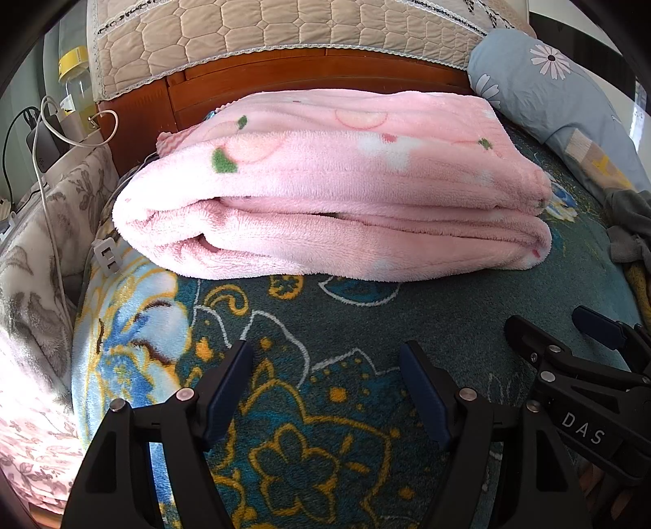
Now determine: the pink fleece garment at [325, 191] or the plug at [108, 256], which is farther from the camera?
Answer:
Depth comparison of the pink fleece garment at [325, 191] and the plug at [108, 256]: the farther is the plug.
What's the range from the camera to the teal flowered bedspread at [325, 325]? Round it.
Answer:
Looking through the camera, the teal flowered bedspread at [325, 325] is about 0.12 m away.
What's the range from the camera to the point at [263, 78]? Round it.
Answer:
Along the camera's viewing axis, the point at [263, 78] is 0.32 m out.
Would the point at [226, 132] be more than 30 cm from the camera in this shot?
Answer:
no
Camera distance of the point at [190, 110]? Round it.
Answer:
The depth of the point at [190, 110] is 0.30 m.
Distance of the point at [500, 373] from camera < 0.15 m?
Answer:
yes
